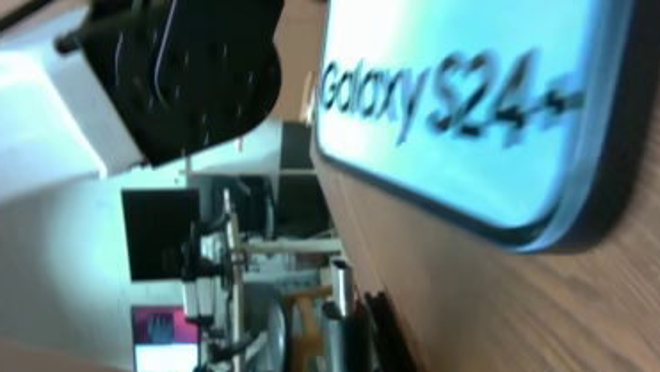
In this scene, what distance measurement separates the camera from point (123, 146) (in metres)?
0.230

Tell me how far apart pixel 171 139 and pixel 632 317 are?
19.5 cm

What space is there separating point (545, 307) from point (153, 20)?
0.216 m

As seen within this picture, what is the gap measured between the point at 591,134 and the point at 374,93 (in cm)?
4.2

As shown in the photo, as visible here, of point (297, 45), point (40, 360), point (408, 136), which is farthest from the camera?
point (297, 45)

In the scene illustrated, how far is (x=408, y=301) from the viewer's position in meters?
0.458

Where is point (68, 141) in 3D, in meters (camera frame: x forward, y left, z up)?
(0.229, 0.099, 0.016)

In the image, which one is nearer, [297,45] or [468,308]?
[468,308]

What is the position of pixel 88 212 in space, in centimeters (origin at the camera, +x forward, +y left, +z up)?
(338.2, 137.4, -15.9)

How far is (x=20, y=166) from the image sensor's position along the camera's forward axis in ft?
0.765

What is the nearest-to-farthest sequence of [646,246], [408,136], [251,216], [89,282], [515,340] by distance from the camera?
[408,136]
[646,246]
[515,340]
[251,216]
[89,282]

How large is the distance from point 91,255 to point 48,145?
11.225 feet

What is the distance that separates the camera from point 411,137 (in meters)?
0.072

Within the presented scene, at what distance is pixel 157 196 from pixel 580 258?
271.0cm

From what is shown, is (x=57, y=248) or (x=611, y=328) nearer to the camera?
(x=611, y=328)

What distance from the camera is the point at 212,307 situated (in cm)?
271.6

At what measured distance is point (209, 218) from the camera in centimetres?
280.2

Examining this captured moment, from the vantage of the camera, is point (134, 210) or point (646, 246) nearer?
point (646, 246)

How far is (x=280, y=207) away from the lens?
3274mm

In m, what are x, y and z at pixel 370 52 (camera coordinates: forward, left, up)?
(0.087, -0.006, 0.020)

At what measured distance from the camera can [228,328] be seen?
2.676 metres

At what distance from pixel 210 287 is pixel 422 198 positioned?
2706 mm

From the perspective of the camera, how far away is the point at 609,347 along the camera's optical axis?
0.230 metres
